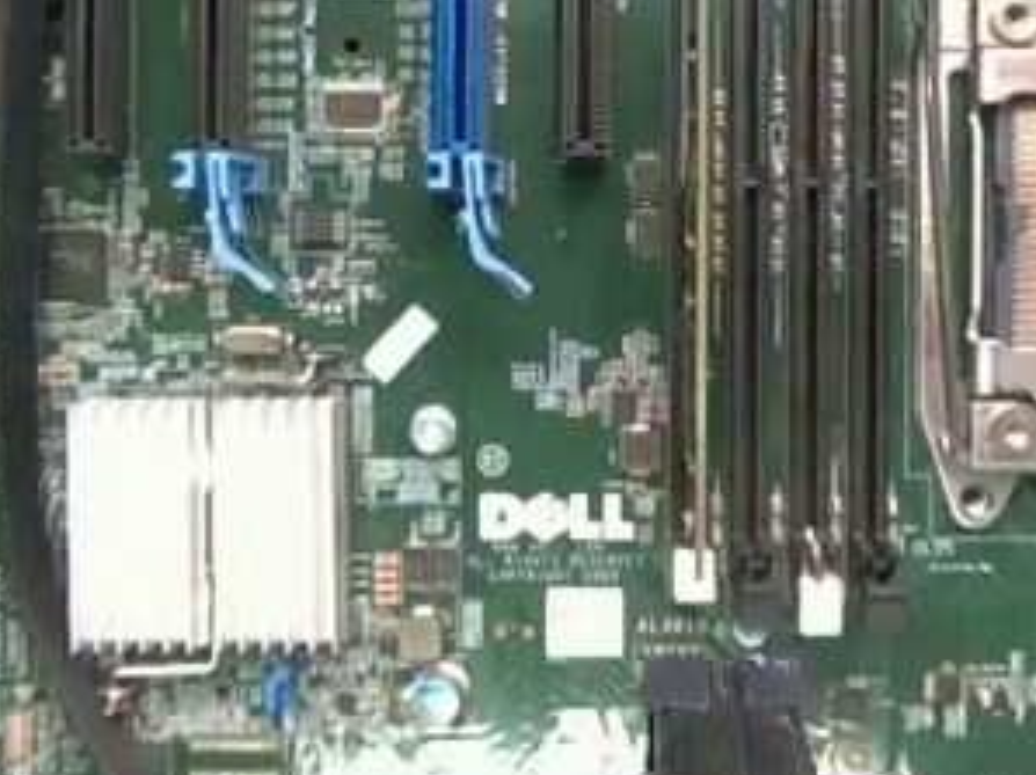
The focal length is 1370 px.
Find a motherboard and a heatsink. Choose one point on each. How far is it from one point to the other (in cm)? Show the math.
Motherboard: pixel (763, 116), depth ≈ 23.0 cm
Heatsink: pixel (206, 498), depth ≈ 22.5 cm
Offset across the image ≈ 11.2 cm
Depth offset = 23.0 - 22.5 = 0.5 cm
Distance = √(offset across the image² + depth offset²) = √(11.2² + 0.5²) = 11.2 cm
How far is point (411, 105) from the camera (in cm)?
23.4
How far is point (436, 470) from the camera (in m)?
0.233
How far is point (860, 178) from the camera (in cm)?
22.9
